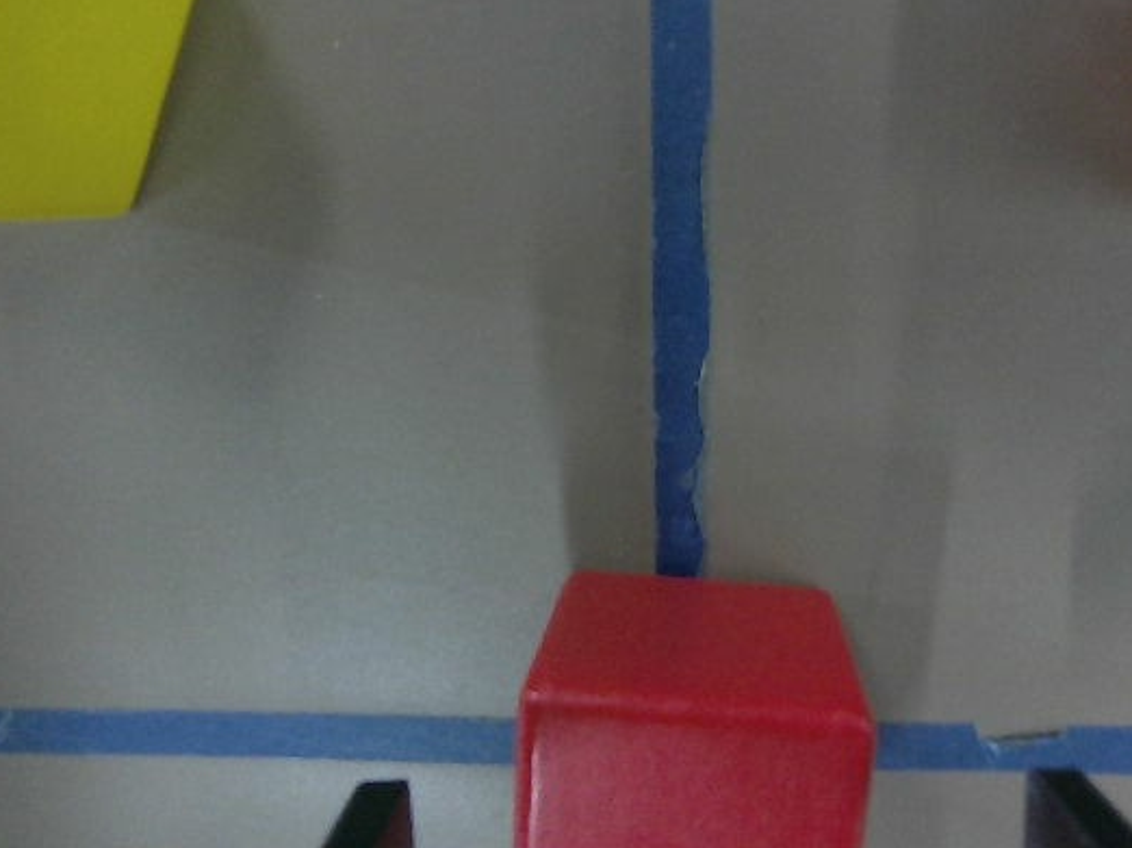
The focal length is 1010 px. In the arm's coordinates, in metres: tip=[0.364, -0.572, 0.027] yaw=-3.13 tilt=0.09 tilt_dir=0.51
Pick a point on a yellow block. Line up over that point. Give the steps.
Yellow block: at (61, 5)
Spot straight below the gripper: (711, 796)
Offset right in the picture: about -0.086 m
Offset up in the picture: about 0.120 m
Picture right, in the arm's axes = (cos(yaw), sin(yaw)) = (cos(-3.13), sin(-3.13)) = (-1.000, -0.012)
Picture up, in the arm's axes = (-sin(yaw), cos(yaw)) = (0.012, -1.000)
Move = offset right * picture right + offset up * picture up = -0.086 * (-1.000, -0.012) + 0.120 * (0.012, -1.000) = (0.087, -0.119) m
Target = tip + move = (0.364, -0.572) + (0.087, -0.119) = (0.451, -0.691) m
Distance to move = sqrt(0.087^2 + (-0.119)^2) = 0.147 m
Lined up before moving (within 0.02 m)? 0.147 >= 0.02, so no
